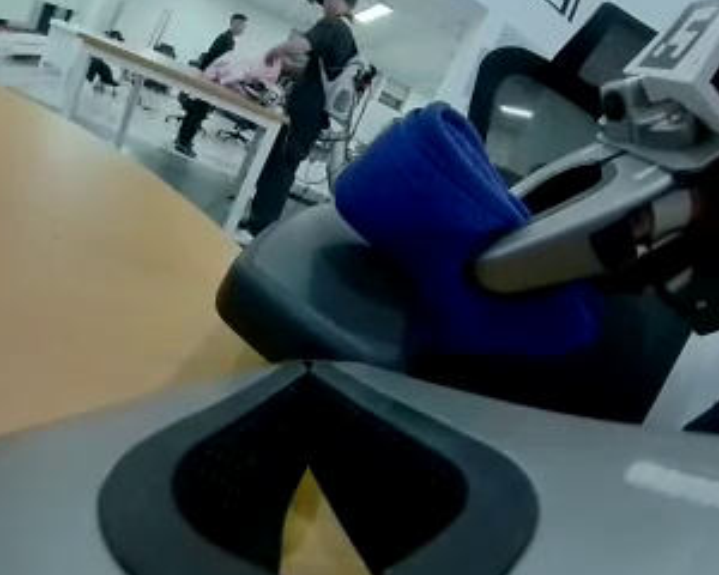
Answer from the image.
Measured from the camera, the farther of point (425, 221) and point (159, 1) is point (159, 1).
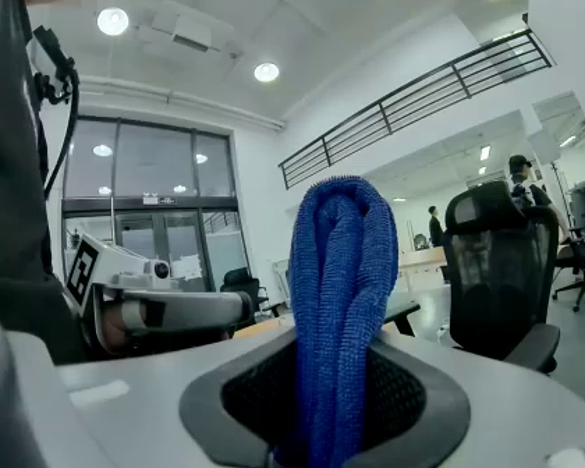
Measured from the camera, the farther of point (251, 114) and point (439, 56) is point (251, 114).
